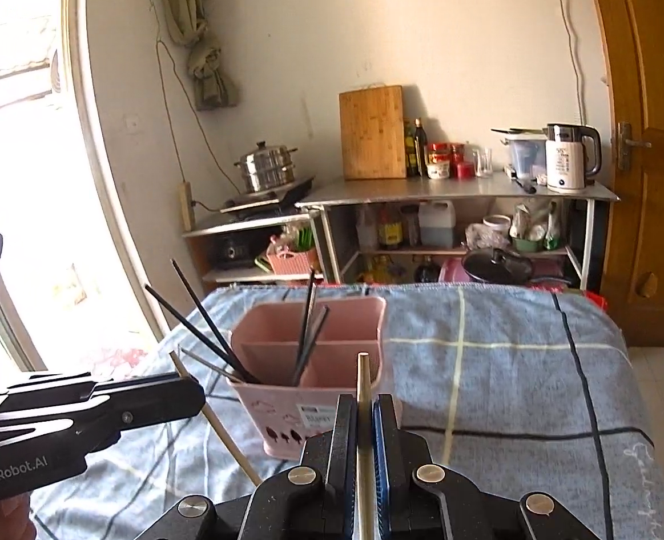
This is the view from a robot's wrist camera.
Input: Give me the depth of the pink divided basket at pixel (272, 414).
[1] 31.5 cm
[2] 18.9 cm
[3] 11.3 cm
[4] 52.7 cm
Output: 1
Input: quick q: the cloth-covered table at pixel (506, 379) under 80 cm from the cam?
[1] No
[2] Yes
Output: 2
Input: The cloth-covered table at pixel (506, 379) from the pink divided basket at pixel (272, 414), distance?
[1] 57.0 cm
[2] 27.3 cm
Output: 2
Input: Which is closer to where the photo was taken from, point (534, 324) or point (459, 52)?
[1] point (534, 324)
[2] point (459, 52)
Output: 1
Input: please estimate depth for point (449, 356)
[1] 43.3 cm
[2] 29.8 cm
Output: 1
Input: Straight-line distance, point (578, 274) to point (459, 52)?
[1] 230.5 cm
[2] 108.3 cm
[3] 490.5 cm
Output: 2
Input: In terms of distance to the camera, which is greater: point (626, 382) or point (93, 146)?
[1] point (93, 146)
[2] point (626, 382)
Output: 1
Input: is the camera less than 300 cm away from point (578, 274)
[1] Yes
[2] No
Output: 1
